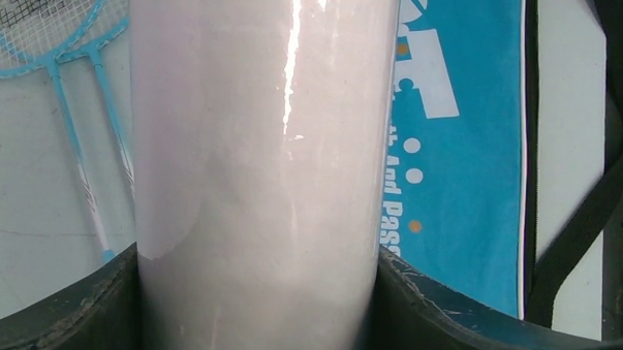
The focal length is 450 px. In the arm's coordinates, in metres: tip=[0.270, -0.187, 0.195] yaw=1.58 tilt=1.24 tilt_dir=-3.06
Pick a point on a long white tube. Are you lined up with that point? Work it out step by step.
Long white tube: at (268, 99)
Going straight down, the gripper lands at: (258, 246)
Gap right in the image ≈ 0.017 m
Gap up in the image ≈ 0.013 m
Image right, in the arm's axes = (cos(yaw), sin(yaw)) = (cos(1.58), sin(1.58)) = (-0.009, 1.000)
Image up, in the arm's axes = (-sin(yaw), cos(yaw)) = (-1.000, -0.009)
Move = gap right × image right + gap up × image up = 0.017 × (-0.009, 1.000) + 0.013 × (-1.000, -0.009) = (-0.013, 0.017) m
Goal = tip + move = (0.270, -0.187) + (-0.013, 0.017) = (0.257, -0.170) m
Distance to move = √((-0.013)² + 0.017²) = 0.021 m
Lined up (within 0.02 m)? 0.021 ≥ 0.02, so no
